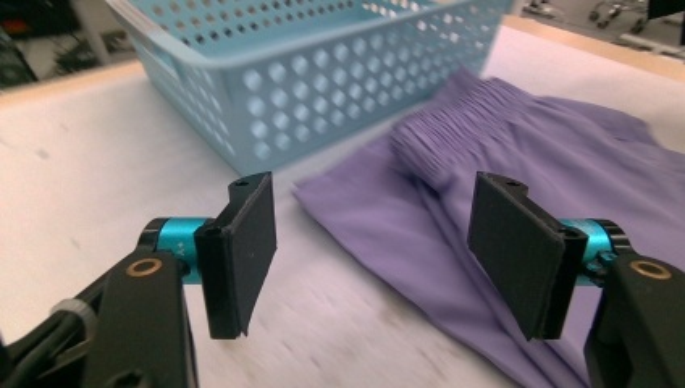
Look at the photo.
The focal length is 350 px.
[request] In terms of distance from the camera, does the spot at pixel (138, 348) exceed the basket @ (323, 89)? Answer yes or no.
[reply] No
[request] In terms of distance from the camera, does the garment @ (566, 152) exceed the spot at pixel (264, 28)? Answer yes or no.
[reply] No
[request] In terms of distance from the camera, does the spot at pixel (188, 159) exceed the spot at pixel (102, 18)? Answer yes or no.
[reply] No
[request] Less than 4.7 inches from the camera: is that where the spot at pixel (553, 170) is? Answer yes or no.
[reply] No
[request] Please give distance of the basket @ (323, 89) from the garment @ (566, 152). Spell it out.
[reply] Six inches
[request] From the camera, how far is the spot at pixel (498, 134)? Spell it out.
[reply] Nine inches
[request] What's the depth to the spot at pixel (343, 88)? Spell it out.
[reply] Nine inches
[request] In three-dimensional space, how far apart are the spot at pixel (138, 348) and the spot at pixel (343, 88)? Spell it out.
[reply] Eight inches
